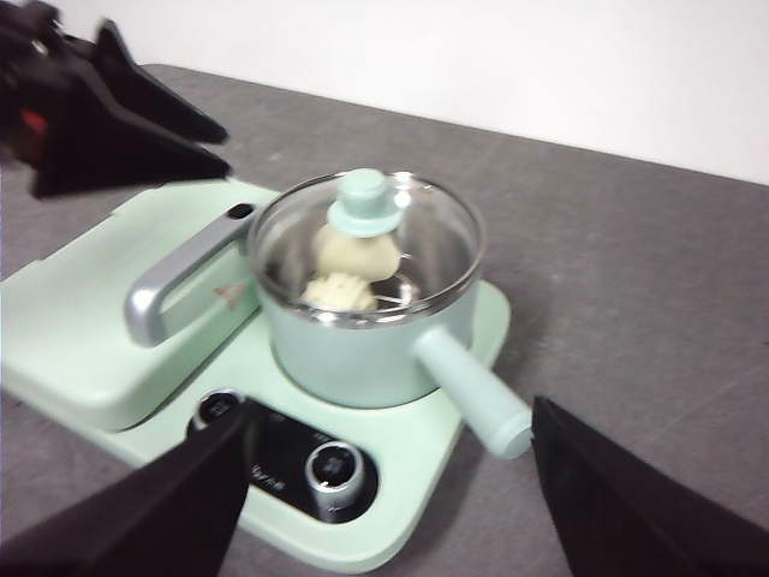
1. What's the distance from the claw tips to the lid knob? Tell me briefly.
Around 8.8 inches, I'd say.
